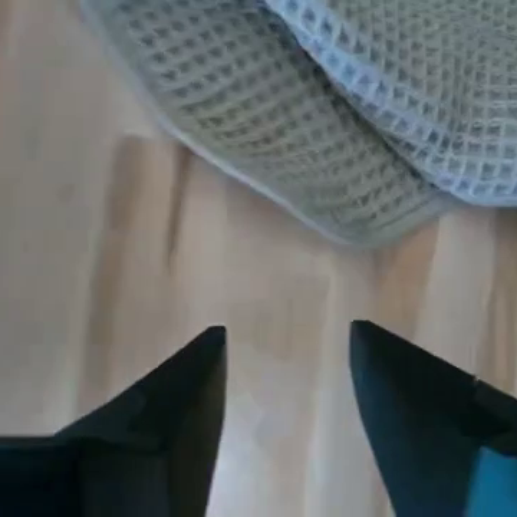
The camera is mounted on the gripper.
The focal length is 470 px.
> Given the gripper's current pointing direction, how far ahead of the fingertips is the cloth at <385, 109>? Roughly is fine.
roughly 9 cm
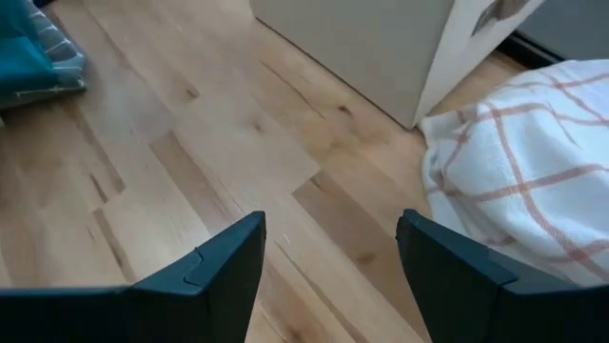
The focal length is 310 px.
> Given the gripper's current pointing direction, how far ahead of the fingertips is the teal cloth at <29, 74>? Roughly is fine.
roughly 27 cm
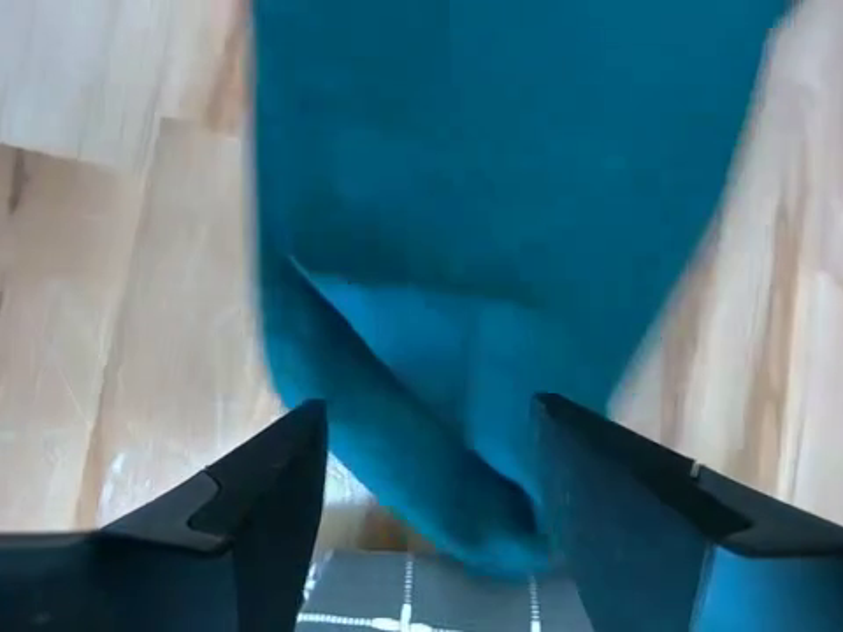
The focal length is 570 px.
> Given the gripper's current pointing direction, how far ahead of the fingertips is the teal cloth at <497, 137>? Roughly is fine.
roughly 12 cm
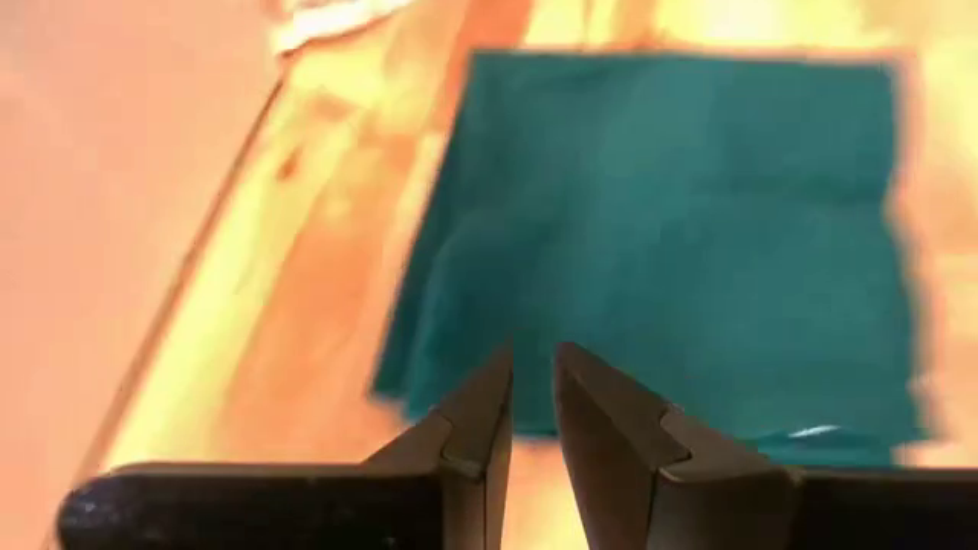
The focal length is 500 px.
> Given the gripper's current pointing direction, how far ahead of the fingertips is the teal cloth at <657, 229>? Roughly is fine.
roughly 16 cm
